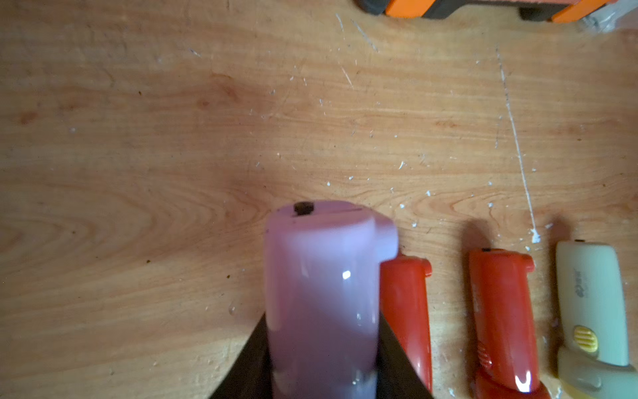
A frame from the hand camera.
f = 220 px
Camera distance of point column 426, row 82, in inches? About 7.8 in.
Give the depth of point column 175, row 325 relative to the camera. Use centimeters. About 14.2 cm.
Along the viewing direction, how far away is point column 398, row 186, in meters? About 0.184 m.
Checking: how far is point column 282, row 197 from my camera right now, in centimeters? About 16.2 cm.
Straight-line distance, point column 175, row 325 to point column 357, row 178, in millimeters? About 155 mm.
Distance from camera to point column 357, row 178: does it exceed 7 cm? Yes.
